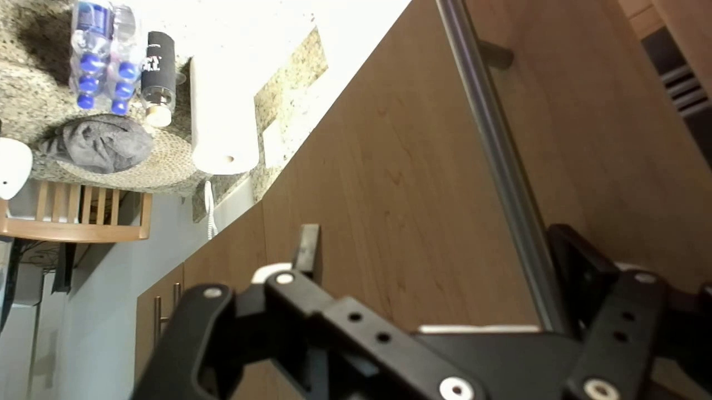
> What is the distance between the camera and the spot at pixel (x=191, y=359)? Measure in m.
~0.08 meters
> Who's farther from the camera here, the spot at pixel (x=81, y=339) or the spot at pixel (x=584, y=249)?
the spot at pixel (x=81, y=339)
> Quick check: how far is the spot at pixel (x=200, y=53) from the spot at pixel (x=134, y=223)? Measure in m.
~0.98 meters
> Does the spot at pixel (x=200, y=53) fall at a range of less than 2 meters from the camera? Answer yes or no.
yes
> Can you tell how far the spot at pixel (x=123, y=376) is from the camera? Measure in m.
~2.02 meters
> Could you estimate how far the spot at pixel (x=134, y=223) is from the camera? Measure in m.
~1.72 meters
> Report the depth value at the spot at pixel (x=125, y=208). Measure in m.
~1.86 meters
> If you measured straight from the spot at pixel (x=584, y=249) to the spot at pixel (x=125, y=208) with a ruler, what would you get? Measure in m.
~2.06 meters
